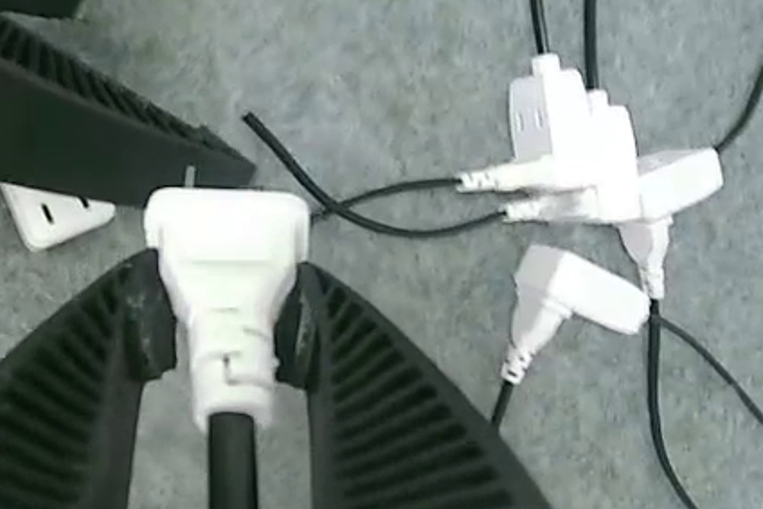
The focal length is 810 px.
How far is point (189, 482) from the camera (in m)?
0.296
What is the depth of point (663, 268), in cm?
38.4
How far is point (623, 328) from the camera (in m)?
0.338
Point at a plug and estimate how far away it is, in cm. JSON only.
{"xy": [225, 247], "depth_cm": 12.4}
